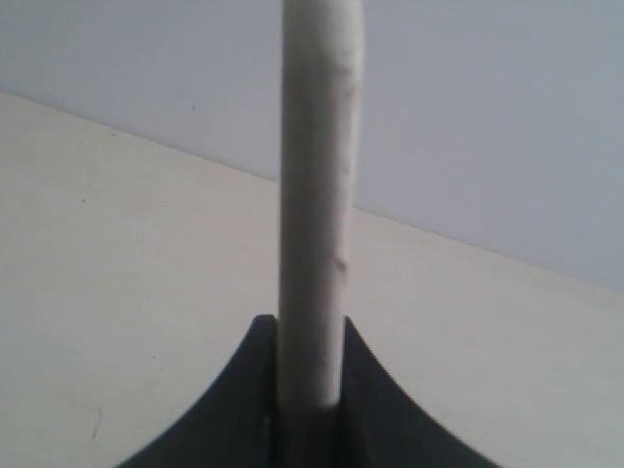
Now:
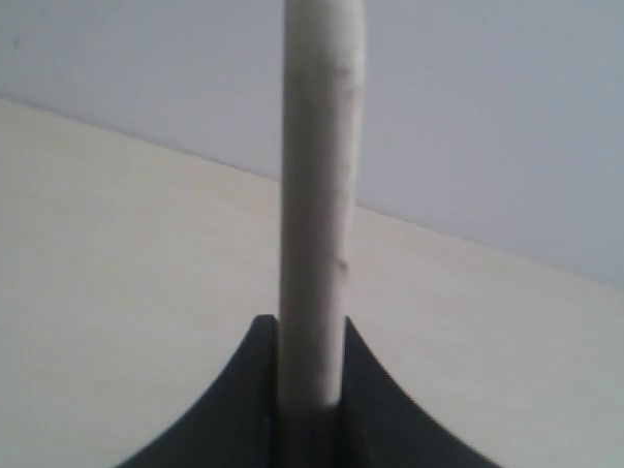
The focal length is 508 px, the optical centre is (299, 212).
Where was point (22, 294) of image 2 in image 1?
[216, 274]
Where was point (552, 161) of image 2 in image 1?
[610, 193]
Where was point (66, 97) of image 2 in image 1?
[221, 147]
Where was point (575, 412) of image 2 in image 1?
out of view
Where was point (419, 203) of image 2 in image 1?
[495, 231]
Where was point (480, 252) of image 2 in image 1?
[552, 277]
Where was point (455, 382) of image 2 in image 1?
[540, 369]
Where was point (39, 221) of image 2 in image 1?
[215, 230]
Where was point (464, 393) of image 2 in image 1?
[549, 377]
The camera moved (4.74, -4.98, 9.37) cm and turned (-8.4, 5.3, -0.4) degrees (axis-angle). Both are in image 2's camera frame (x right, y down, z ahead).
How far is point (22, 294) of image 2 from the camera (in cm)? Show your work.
In image 1: (216, 274)
Lens distortion: small
Without the rotation = (216, 274) rotated by (8.4, -5.3, 0.4) degrees = (167, 199)
Parallax in x = 167 − 22 = 145 px
Pixels from centre = 167 − 299 = -132 px
Depth = (focal length × move right − pixels from centre × move ahead) ÷ parallax = (508 × 4.74 − (-132) × 9.37) ÷ 145 = (2407.92 − (-1236.84)) ÷ 145 = 3644.76 ÷ 145 = 25.1 cm
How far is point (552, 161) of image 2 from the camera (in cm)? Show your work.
In image 1: (610, 193)
Lens distortion: small
Without the rotation = (610, 193) rotated by (8.4, -5.3, 0.4) degrees = (553, 122)
Parallax in y = 122 − 161 = -39 px
Pixels from centre = 122 − 212 = -90 px
Depth = (focal length × move down − pixels from centre × move ahead) ÷ parallax = (508 × (-4.98) − (-90) × 9.37) ÷ (-39) = (-2529.84 − (-843.3)) ÷ (-39) = -1686.54 ÷ (-39) = 43.2 cm
